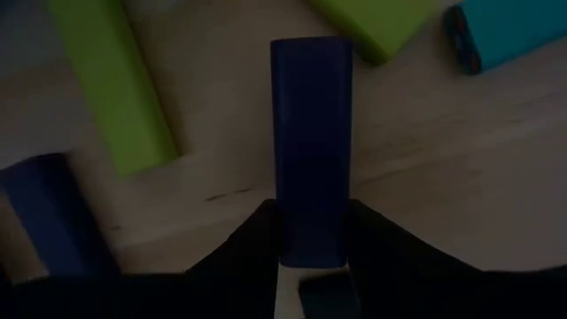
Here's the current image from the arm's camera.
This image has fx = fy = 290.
**Question:** depth from camera for the cyan block at (505, 35)
(in centimeters) Format: JSON
**Answer:** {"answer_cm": 9.7}

**Question:** Give the depth of the dark purple block at (309, 141) relative to the camera. (in centimeters) Format: JSON
**Answer:** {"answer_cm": 8.9}

**Question:** Does the dark purple block at (309, 141) have a width larger than 6cm? Format: JSON
**Answer:** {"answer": false}

